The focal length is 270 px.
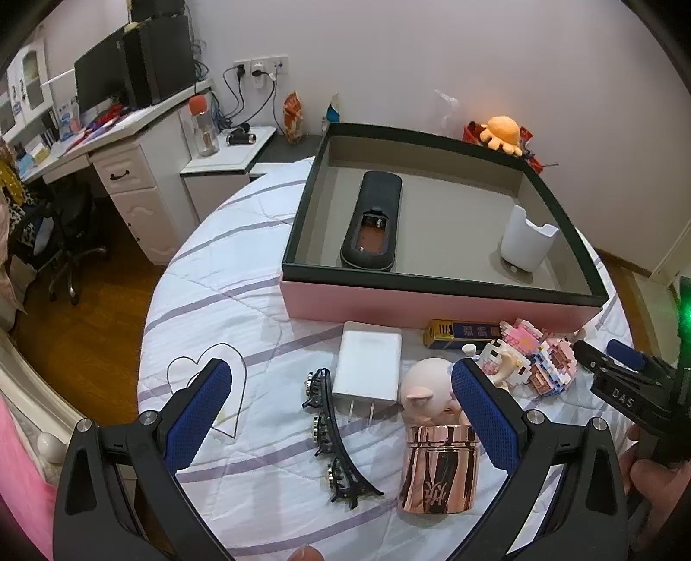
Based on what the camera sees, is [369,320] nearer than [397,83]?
Yes

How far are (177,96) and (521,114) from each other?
1.426m

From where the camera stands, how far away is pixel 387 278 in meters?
0.154

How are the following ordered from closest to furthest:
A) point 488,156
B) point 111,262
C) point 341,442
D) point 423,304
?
point 341,442, point 423,304, point 488,156, point 111,262

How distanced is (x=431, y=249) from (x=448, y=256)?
1.8 cm

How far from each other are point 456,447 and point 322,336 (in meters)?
0.118

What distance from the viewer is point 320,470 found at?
5.26 inches

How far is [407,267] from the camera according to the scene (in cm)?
22.5

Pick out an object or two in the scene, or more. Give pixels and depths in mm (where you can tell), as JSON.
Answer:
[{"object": "black remote", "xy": [374, 220], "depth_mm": 238}, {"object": "rose-gold can", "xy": [441, 468], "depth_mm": 108}, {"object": "white cup-like holder", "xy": [528, 237], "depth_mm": 202}, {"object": "black hair clip", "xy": [335, 436], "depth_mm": 140}, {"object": "small yellow-blue box", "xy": [464, 331], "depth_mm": 176}, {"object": "monitor", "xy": [108, 82]}]

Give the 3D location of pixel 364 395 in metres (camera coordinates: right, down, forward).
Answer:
(0.015, 0.066, 0.146)

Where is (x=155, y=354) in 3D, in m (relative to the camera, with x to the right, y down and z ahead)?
(-0.145, 0.056, 0.169)

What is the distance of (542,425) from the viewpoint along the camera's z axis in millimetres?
56

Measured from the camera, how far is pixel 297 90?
2.958 feet

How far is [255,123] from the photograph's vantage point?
3.387 ft

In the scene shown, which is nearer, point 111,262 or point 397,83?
point 397,83

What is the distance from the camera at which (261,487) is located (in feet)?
0.405

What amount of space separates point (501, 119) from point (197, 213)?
132.8 cm

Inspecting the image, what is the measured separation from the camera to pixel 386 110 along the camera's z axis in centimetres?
94.0
